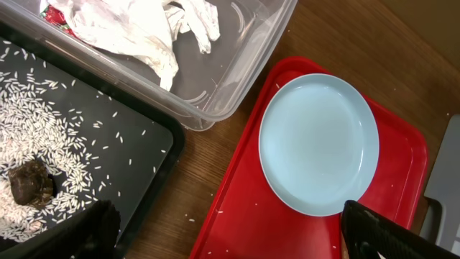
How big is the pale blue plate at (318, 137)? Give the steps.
True size ≈ 18.5 cm
Edge pixels: (318, 74), (318, 215)
Apparent size = 215 - 74 = 141 px
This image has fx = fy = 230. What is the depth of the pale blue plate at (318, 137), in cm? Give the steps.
Depth = focal length · true size / apparent size = 230 · 18.5 / 141 = 30.2 cm
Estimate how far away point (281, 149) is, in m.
0.304
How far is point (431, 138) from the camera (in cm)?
39.2
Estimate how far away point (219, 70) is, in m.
0.284
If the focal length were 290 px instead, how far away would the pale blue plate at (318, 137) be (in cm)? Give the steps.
Depth = focal length · true size / apparent size = 290 · 18.5 / 141 = 38.0 cm
